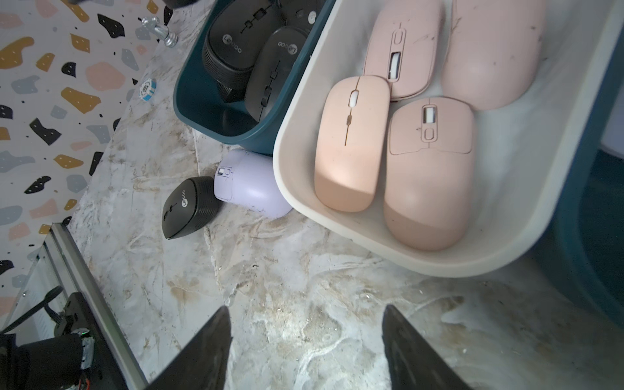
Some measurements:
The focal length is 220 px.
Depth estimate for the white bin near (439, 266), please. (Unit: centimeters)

10.9 cm

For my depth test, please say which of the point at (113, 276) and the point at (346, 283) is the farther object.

the point at (113, 276)

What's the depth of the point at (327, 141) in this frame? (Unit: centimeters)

18.7 cm

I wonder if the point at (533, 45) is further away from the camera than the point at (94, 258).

no

